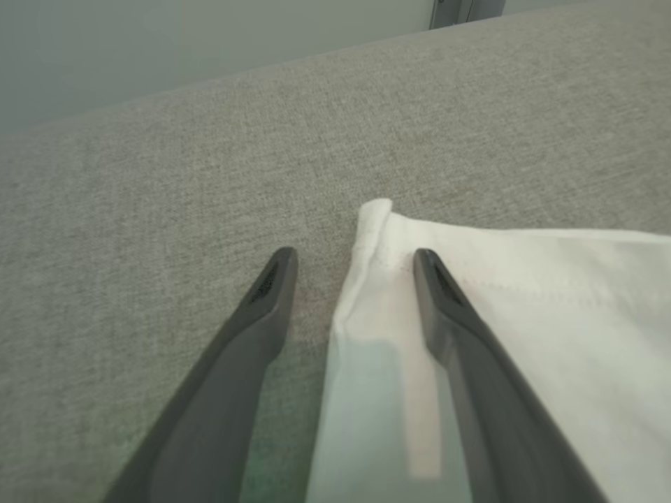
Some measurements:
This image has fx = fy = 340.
What's the additional depth of point (x=220, y=25) compared with point (x=381, y=409)?
A) 25 cm B) 12 cm
Answer:
A)
Camera-to-point (x=337, y=340) range?
A) 37 cm B) 9 cm C) 18 cm D) 4 cm
Answer:
B)
how far past the white sleeve near (x=593, y=314) is point (x=65, y=232), depth-wise
A) 1 cm B) 2 cm
Answer:
B)
Please report the distance between the lens and point (x=228, y=338).
A) 7 cm B) 15 cm
Answer:
A)
